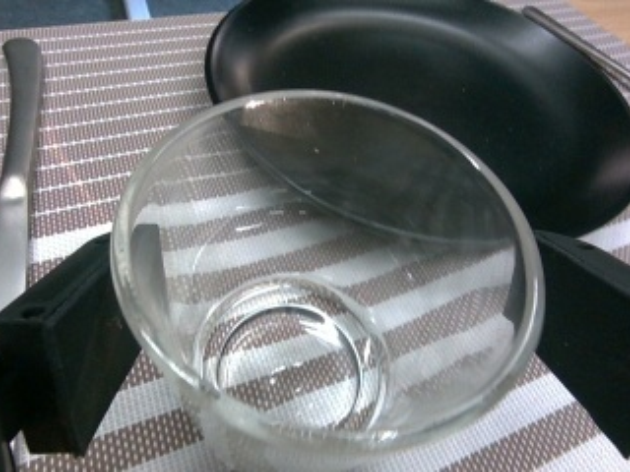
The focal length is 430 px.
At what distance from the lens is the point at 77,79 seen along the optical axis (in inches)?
8.39

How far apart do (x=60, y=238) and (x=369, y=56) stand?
0.624 feet

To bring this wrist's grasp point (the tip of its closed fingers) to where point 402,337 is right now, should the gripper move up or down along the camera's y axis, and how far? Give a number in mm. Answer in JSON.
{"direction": "down", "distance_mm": 21}

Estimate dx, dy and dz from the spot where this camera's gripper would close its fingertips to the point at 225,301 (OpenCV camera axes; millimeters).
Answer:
(-33, 14, 19)

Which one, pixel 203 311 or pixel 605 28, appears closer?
pixel 203 311

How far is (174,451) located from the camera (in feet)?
0.406

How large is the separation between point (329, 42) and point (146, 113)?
0.114 metres

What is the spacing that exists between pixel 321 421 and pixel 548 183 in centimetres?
15.6

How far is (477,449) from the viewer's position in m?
0.139

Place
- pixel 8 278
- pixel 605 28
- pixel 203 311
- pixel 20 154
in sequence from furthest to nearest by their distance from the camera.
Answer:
pixel 605 28 → pixel 20 154 → pixel 8 278 → pixel 203 311

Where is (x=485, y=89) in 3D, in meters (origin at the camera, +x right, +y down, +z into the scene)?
(0.097, -0.084, 0.247)

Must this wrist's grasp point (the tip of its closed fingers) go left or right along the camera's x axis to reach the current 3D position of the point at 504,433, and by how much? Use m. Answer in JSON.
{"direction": "right", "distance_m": 0.058}

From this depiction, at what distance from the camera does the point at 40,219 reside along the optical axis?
16.2 cm

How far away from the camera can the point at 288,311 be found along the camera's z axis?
14.2cm

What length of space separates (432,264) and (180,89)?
0.173 m

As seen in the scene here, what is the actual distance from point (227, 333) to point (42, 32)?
0.218 meters

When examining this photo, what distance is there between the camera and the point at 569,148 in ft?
0.725

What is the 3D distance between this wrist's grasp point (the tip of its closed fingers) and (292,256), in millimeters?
25

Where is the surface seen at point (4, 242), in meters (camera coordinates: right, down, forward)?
(-0.113, 0.003, 0.149)

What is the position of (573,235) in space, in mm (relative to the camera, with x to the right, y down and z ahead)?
(98, 0, 165)

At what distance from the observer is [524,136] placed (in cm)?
22.8

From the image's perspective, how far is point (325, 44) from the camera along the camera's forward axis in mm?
247

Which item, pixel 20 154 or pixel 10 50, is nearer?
pixel 20 154

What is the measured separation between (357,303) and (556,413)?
0.081 m

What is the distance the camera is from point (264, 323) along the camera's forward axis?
0.139 metres

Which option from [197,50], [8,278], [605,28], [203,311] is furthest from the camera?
[605,28]

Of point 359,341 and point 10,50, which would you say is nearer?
point 359,341
